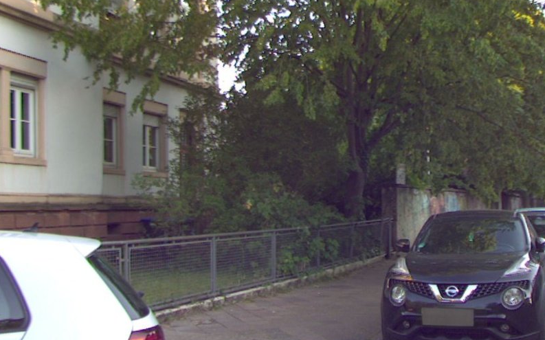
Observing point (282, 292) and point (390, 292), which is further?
point (282, 292)

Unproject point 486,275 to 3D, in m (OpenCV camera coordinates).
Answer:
(2.16, 1.03, 6.69)

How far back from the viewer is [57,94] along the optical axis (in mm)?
14338

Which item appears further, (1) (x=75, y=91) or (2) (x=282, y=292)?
(1) (x=75, y=91)

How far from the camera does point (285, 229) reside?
13279mm

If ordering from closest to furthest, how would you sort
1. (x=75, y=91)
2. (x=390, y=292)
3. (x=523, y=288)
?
(x=523, y=288) → (x=390, y=292) → (x=75, y=91)

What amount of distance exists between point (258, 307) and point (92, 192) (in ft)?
21.9

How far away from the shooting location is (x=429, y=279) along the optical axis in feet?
22.5

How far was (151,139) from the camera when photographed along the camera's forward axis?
1980 cm

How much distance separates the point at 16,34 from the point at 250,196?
5.30 m

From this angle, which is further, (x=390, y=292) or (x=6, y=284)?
(x=390, y=292)

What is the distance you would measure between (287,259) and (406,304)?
579 cm

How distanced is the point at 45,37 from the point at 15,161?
2.49 meters

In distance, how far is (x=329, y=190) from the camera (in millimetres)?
17331

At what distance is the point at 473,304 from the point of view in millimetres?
6492

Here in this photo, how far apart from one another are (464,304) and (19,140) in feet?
32.7

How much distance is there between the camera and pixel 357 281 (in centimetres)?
1328

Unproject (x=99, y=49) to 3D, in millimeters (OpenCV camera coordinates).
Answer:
(-3290, -2229, 13566)

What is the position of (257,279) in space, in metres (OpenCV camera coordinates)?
(-0.25, 1.82, 11.71)

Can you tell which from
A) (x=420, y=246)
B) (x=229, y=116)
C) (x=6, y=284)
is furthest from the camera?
(x=229, y=116)

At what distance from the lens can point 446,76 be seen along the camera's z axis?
48.1 ft

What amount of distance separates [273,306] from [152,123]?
10215 millimetres

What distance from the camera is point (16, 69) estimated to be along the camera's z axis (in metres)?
13.4
